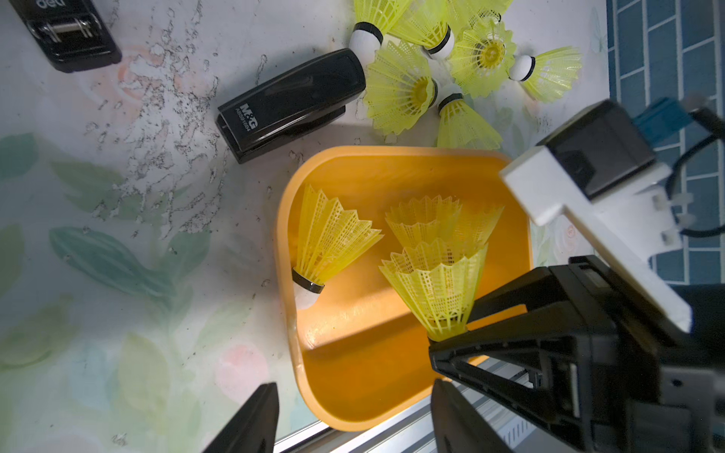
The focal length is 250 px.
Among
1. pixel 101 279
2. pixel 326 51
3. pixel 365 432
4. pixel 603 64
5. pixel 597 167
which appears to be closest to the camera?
pixel 597 167

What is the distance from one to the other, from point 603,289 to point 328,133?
20.5 cm

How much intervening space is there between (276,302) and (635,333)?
0.200m

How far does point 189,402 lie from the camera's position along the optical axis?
0.555 feet

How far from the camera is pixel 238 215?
0.183 meters

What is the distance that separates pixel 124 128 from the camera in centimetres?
15.3

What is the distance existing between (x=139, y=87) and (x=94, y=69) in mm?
20

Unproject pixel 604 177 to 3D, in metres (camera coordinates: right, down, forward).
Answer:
(0.104, -0.025, 0.105)

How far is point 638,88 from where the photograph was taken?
51.5 cm

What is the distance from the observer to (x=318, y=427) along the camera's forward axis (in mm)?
215

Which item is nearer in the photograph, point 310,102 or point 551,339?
point 551,339

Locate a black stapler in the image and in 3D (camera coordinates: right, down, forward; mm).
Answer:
(290,101), at (-41, -85, 163)

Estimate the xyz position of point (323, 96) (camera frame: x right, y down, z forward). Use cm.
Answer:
(-2.1, -9.2, 17.1)

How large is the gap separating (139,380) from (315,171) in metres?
0.162

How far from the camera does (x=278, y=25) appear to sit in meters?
0.196

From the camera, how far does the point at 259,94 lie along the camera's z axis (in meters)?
0.156

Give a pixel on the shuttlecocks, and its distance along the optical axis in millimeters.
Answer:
(333,235), 165 millimeters

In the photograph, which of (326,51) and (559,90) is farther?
(559,90)

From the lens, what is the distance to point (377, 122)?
0.236m
